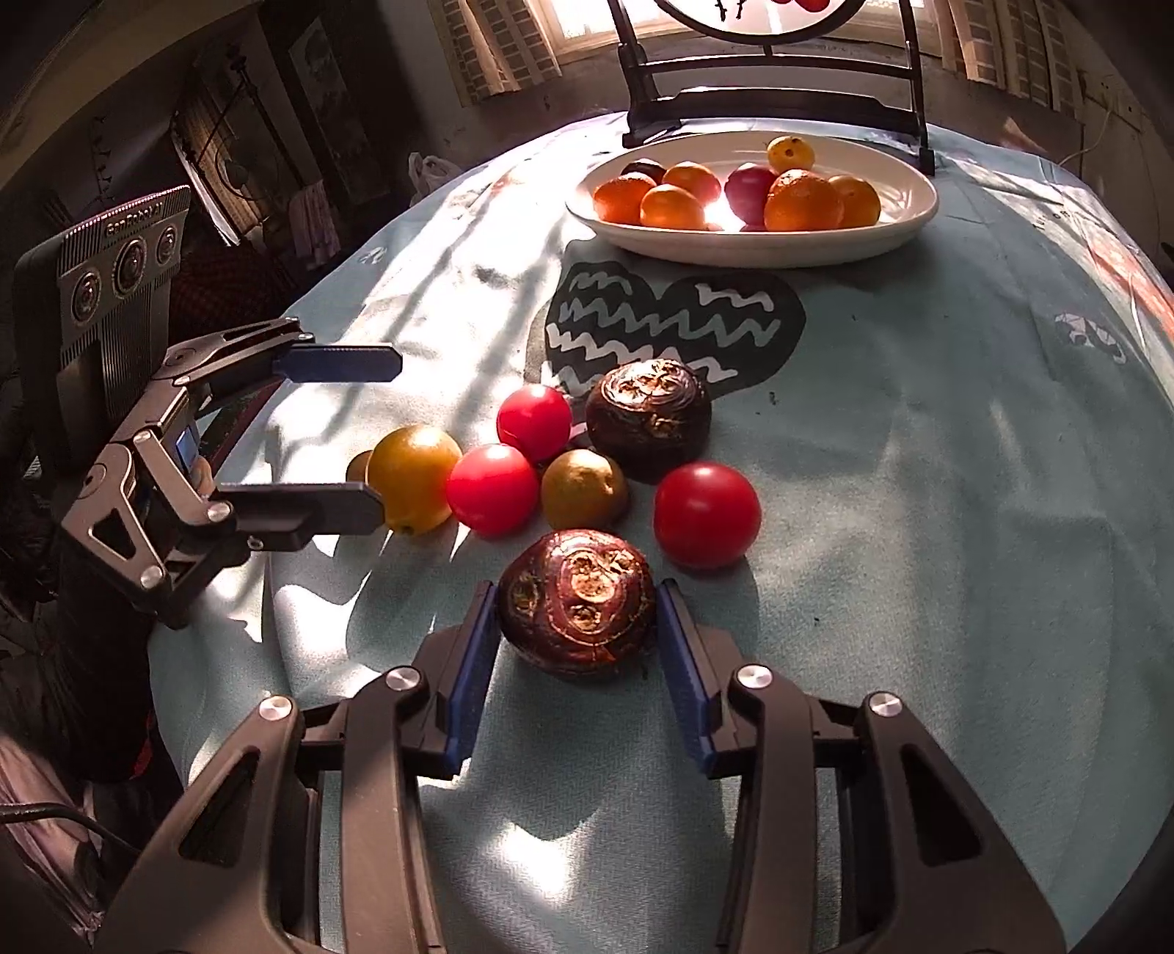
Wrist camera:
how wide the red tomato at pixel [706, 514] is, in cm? 3.0
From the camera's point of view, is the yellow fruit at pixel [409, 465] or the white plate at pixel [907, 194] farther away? white plate
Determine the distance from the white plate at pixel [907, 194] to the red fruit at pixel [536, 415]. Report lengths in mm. 294
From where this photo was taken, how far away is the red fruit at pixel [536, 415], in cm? 16.2
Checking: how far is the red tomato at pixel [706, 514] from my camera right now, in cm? 11.5
